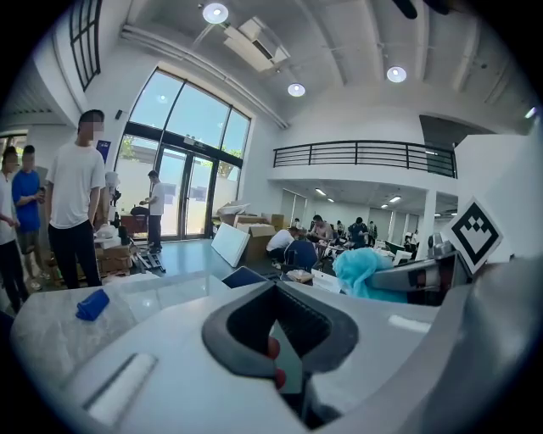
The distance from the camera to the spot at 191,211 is 312 centimeters.
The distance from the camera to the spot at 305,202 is 811 centimeters.
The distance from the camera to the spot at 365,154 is 298 centimeters.
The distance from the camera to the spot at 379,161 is 278 centimeters.
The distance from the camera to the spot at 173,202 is 271 centimeters.
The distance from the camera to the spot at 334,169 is 339 centimeters.
